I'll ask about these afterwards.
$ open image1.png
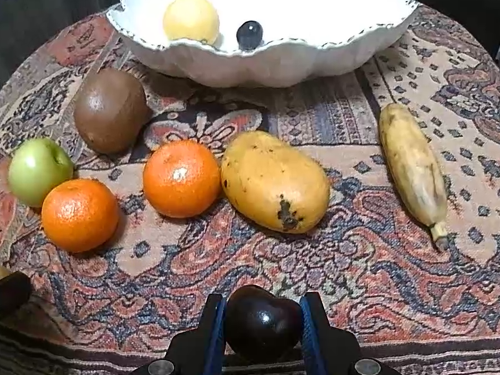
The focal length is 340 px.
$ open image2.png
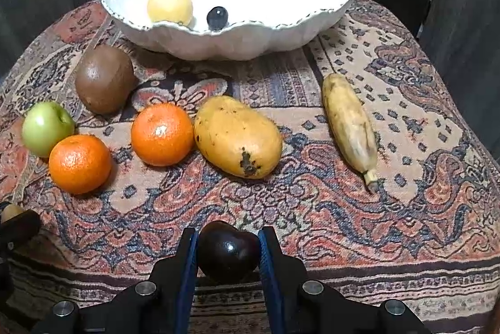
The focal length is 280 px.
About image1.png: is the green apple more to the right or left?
Left.
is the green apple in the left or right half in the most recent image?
Left.
